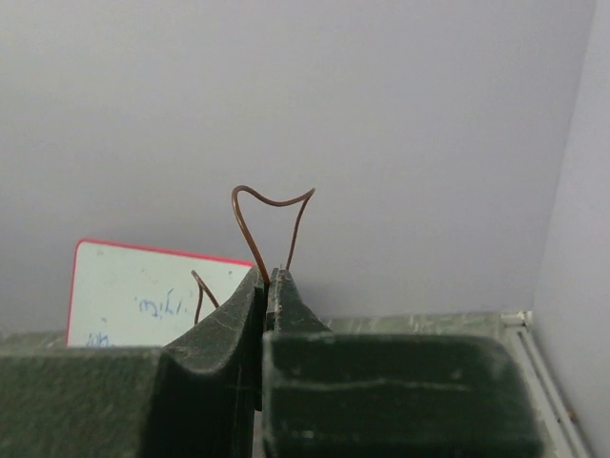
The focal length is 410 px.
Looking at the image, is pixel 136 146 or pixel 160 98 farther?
pixel 136 146

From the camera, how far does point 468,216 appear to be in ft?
2.307

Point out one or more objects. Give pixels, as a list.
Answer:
- thin brown cable (285, 203)

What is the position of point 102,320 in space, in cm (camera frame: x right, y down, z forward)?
(-37.0, 16.6, 73.6)

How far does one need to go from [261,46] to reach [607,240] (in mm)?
524

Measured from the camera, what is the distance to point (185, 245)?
0.789 metres

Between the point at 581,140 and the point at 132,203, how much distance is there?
0.721 metres

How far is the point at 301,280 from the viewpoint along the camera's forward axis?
0.782 metres

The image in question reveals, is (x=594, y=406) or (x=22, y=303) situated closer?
(x=594, y=406)

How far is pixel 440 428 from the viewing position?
1.19 inches

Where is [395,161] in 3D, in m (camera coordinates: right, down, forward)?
(0.141, -0.106, 0.660)

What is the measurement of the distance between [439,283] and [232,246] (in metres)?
0.399

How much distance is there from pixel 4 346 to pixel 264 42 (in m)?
0.927

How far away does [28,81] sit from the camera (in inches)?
24.79

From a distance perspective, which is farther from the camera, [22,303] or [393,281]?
[22,303]

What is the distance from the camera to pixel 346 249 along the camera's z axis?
2.508 ft

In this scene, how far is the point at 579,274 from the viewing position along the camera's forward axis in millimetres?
612

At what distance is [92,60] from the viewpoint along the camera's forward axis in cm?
60.5
